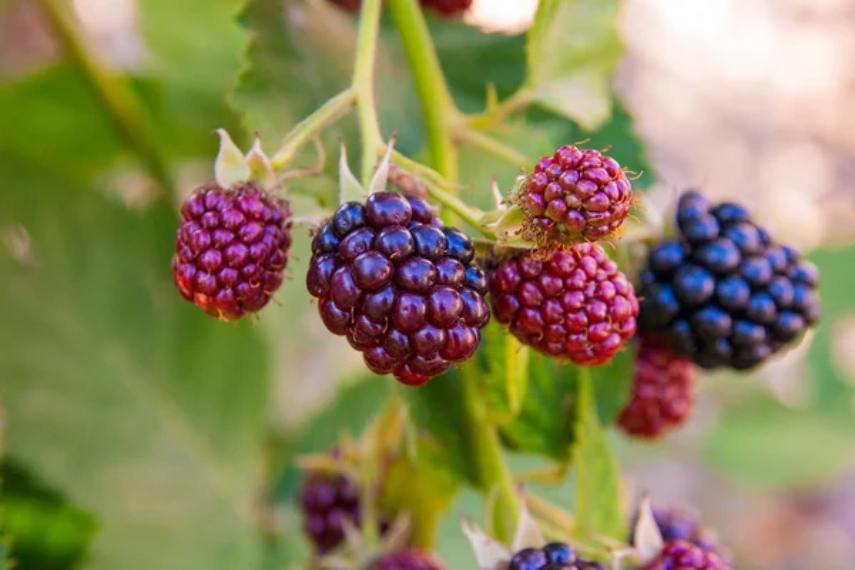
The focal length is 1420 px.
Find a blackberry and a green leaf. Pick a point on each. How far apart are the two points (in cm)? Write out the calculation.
Blackberry: at (398, 287), depth ≈ 15.0 cm
Green leaf: at (594, 470), depth ≈ 18.5 cm
Offset across the image ≈ 3.5 cm
Depth offset = 18.5 - 15.0 = 3.5 cm
Distance = sqrt(offset across the image^2 + depth offset^2) = sqrt(3.5^2 + 3.5^2) = 4.9 cm
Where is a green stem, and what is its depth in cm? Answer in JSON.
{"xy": [312, 127], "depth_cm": 16.5}
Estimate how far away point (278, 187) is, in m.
0.166
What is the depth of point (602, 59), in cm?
20.0
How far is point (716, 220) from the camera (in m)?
0.196
